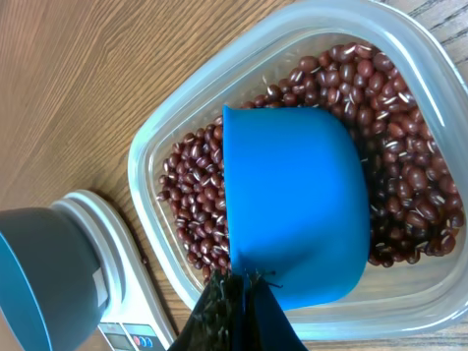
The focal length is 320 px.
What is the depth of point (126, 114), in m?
0.289
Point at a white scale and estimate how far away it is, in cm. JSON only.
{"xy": [135, 325], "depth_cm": 34.8}
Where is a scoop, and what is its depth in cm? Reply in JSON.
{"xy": [296, 193], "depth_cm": 10.8}
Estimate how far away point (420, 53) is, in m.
0.079
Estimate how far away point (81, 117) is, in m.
0.342
